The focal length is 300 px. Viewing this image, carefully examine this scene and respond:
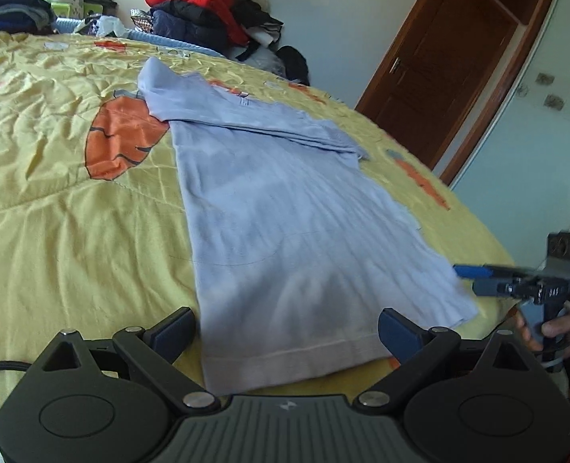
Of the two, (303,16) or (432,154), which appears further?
(432,154)

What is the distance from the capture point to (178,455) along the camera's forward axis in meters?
0.041

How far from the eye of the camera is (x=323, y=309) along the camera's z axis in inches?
7.36

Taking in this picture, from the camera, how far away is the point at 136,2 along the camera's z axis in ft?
5.625

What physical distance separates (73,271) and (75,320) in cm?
3.1

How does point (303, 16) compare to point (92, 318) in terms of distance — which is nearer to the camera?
point (92, 318)

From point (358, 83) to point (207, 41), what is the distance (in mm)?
1255

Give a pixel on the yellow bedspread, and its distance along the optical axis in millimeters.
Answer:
(51, 222), 140 millimeters

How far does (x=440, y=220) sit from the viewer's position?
464 mm

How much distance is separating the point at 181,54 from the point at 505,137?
4.528 ft

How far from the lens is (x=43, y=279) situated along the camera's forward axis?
114 mm

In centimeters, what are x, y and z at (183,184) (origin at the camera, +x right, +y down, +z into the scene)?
(-7.9, -3.7, 22.4)

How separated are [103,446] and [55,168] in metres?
0.211

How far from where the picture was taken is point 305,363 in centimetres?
15.0

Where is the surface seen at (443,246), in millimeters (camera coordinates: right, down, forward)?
(222, 19, 379)

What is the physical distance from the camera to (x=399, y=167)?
61.7cm

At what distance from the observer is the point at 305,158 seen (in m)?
0.377

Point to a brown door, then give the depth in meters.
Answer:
[431,82], 2.017 meters
